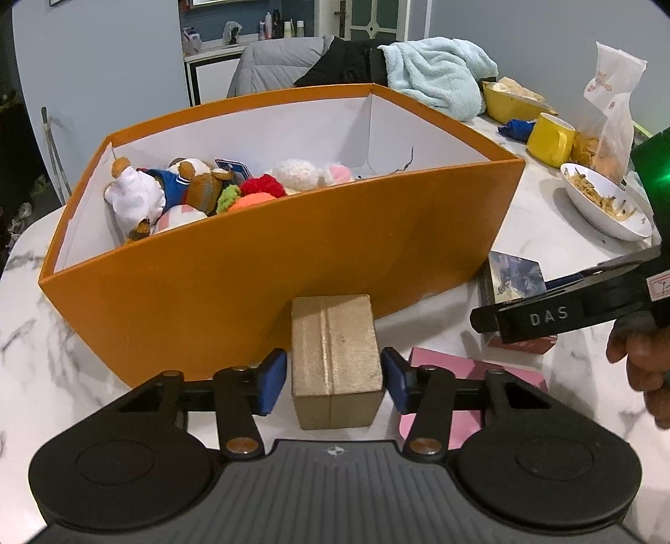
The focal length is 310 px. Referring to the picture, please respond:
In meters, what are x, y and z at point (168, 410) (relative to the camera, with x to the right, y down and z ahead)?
(-0.045, 0.035, 0.070)

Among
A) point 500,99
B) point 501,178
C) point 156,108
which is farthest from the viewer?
point 156,108

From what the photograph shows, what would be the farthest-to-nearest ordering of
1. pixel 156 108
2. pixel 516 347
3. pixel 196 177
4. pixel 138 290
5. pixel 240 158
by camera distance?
1. pixel 156 108
2. pixel 240 158
3. pixel 196 177
4. pixel 516 347
5. pixel 138 290

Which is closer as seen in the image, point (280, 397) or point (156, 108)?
point (280, 397)

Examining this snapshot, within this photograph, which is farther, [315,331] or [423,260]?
[423,260]

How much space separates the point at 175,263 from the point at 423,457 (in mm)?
116

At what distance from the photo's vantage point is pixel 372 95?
31.3cm

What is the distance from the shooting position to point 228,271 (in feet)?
0.447

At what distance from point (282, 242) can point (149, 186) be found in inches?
5.65

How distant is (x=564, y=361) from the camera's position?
0.657 feet

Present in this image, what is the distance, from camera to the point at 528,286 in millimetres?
222

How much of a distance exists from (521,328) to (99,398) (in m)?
0.283

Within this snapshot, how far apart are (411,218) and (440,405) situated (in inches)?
4.35

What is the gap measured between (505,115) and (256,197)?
0.691 meters

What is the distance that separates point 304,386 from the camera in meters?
0.129

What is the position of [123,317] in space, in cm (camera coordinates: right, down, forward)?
(-10.3, 1.8, 12.6)

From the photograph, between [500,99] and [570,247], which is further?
[500,99]

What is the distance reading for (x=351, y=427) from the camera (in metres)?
0.172

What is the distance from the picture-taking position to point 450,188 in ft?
0.521

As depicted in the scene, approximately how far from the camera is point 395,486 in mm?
49

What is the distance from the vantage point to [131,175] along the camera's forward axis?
191 millimetres

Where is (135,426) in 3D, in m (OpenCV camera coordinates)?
(-0.048, 0.035, 0.058)

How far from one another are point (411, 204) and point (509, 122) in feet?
1.872
